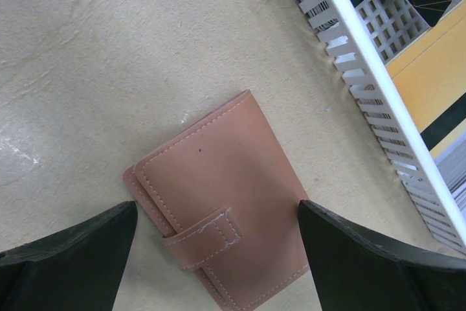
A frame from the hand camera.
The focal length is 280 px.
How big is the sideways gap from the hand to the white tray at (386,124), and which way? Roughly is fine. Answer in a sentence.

The horizontal offset in the image from the tool tip to the white tray at (386,124) is 9 centimeters right.

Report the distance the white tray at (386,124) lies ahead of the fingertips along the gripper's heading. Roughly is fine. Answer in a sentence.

The axial distance from the jaws to the white tray at (386,124) is 4 centimeters.

